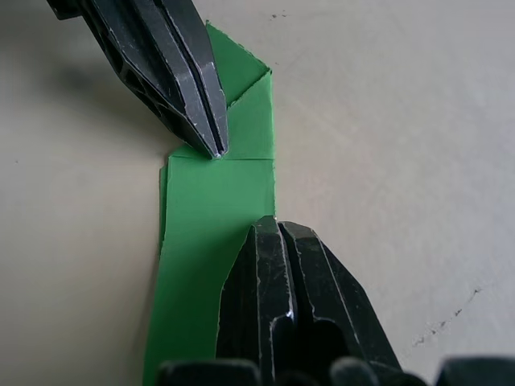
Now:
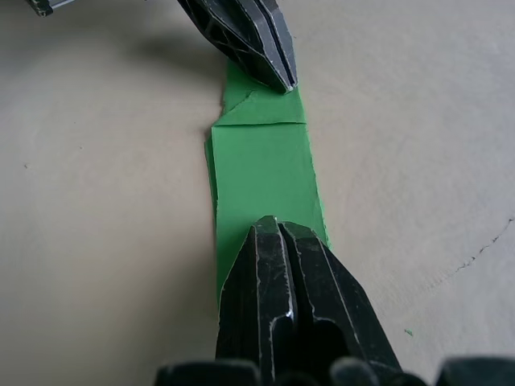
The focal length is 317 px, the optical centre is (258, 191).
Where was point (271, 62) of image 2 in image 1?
moved
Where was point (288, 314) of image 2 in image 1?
on the gripper
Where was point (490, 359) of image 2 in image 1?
on the gripper
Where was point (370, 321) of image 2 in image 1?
on the gripper
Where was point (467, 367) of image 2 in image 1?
on the gripper
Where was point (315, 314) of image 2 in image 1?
on the gripper
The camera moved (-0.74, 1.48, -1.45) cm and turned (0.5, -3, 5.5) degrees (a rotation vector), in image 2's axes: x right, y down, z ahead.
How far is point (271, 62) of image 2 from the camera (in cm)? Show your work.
In image 1: it moved, so can't triangulate
Estimated depth ≈ 12.4 cm
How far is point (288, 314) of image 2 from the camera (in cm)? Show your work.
In image 1: it moves with the camera, so can't triangulate
Estimated depth ≈ 5.8 cm
